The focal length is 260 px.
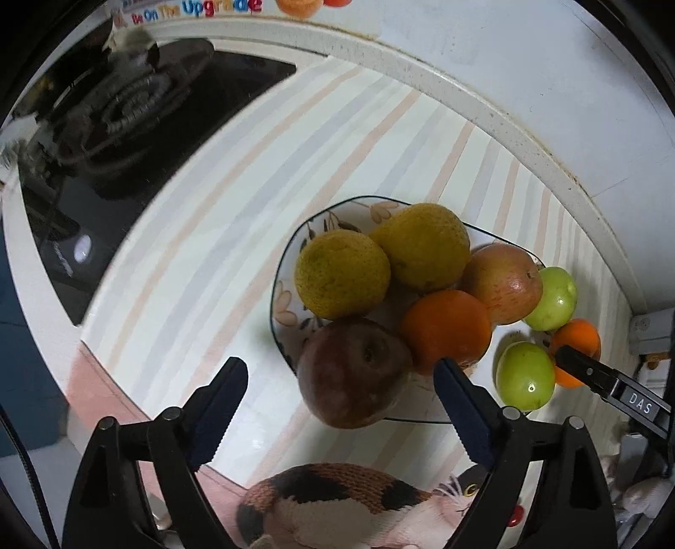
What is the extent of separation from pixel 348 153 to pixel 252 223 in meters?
0.11

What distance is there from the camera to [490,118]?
0.24 metres

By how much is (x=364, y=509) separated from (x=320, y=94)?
43.2 centimetres

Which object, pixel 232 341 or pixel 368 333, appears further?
pixel 232 341

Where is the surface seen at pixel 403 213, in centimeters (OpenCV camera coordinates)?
(4.1, -4.7, 15.7)

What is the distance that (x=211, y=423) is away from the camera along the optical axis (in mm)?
74

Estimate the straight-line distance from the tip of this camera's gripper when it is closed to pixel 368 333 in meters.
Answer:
0.02

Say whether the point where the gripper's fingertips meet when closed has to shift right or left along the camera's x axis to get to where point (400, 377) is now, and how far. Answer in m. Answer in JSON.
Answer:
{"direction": "right", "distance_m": 0.032}

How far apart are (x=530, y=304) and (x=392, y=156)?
0.19 meters

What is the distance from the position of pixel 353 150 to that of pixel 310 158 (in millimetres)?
44

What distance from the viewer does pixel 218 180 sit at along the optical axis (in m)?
0.21

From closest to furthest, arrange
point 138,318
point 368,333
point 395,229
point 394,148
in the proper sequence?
point 368,333, point 395,229, point 138,318, point 394,148

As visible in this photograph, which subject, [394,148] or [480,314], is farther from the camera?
[394,148]

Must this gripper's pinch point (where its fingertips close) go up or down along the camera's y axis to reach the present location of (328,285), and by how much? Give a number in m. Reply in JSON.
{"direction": "up", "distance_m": 0.036}

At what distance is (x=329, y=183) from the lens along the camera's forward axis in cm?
21.9

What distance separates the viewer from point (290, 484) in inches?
6.53

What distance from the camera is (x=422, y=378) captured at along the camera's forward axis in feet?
0.61

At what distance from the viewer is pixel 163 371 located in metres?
0.17

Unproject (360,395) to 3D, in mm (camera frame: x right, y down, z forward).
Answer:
(10, 52, 116)

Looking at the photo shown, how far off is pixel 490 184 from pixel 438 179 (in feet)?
0.25

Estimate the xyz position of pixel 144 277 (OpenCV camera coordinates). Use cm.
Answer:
(-17.3, -0.8, 18.3)

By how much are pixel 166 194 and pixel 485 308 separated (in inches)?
11.25

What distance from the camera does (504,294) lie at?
0.500 ft

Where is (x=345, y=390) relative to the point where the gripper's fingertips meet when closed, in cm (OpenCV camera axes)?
(0.3, 1.4, -1.4)

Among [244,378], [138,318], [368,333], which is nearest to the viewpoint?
[244,378]

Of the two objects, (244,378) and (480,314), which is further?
(480,314)

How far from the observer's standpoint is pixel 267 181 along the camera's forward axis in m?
0.21
